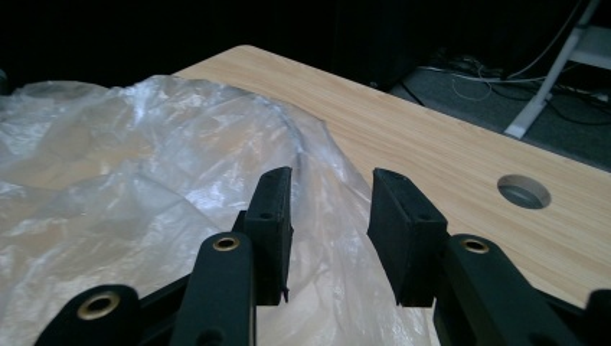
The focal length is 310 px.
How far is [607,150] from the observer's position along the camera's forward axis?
1318 millimetres

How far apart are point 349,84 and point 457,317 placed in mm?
475

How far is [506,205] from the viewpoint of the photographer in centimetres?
31.4

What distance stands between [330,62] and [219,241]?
1.592m

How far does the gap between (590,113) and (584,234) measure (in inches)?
66.86

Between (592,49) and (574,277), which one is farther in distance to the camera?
(592,49)

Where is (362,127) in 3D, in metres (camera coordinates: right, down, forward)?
(0.077, -0.060, 0.418)

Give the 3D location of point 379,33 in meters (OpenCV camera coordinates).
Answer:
(0.339, -0.630, 1.418)

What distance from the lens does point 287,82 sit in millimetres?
516

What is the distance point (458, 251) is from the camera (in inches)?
2.52

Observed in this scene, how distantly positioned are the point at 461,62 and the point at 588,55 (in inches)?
25.45

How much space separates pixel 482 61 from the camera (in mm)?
1831

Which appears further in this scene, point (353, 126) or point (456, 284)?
point (353, 126)

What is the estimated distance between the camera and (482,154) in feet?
1.215

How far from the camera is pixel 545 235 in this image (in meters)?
0.287

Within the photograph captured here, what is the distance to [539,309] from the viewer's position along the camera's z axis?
0.049 m

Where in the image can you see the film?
(108, 179)

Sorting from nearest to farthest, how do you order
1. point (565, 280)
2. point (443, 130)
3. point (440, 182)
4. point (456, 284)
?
point (456, 284) → point (565, 280) → point (440, 182) → point (443, 130)
